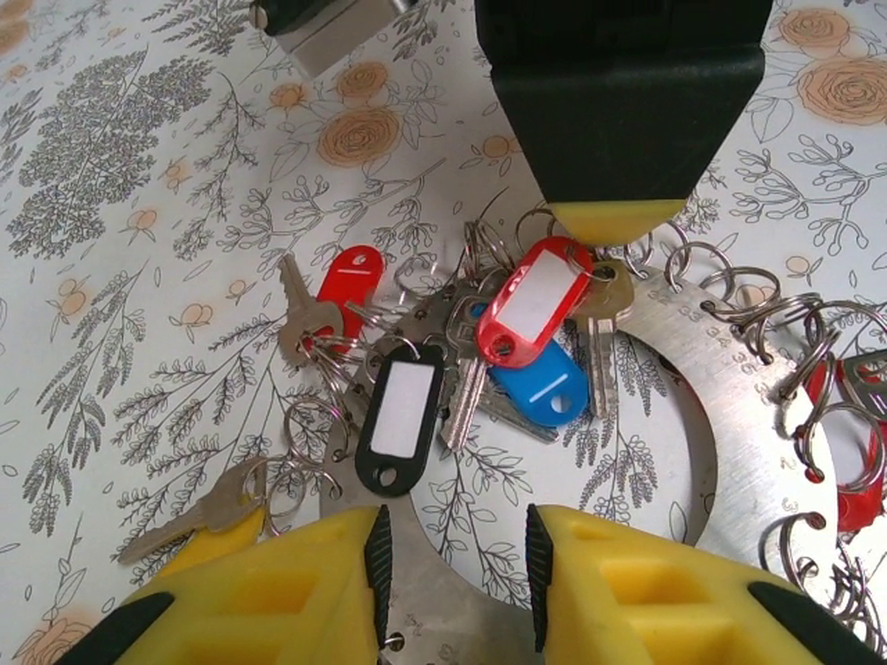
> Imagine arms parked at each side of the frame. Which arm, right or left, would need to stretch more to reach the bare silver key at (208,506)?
right
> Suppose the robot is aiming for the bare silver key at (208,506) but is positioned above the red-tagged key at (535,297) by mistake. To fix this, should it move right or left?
left
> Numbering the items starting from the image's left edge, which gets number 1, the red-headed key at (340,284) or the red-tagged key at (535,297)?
the red-headed key
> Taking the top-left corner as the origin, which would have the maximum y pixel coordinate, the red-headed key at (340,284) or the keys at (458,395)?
the keys
